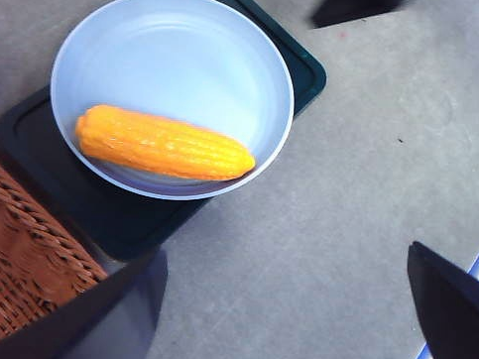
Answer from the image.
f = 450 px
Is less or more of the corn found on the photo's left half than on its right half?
More.
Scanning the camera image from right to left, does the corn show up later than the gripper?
Yes.
